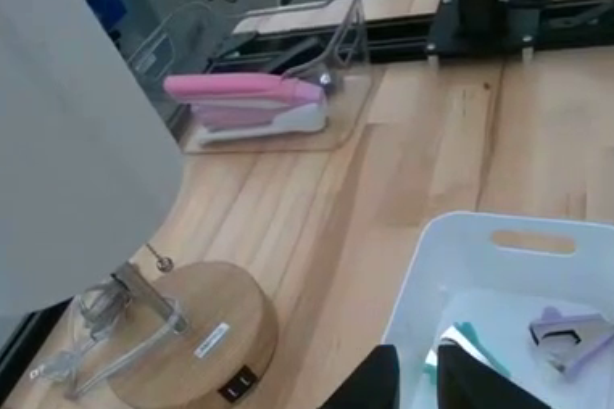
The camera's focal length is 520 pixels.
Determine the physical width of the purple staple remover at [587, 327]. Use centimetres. about 4.3 cm
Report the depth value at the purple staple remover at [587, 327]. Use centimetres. about 35.9 cm
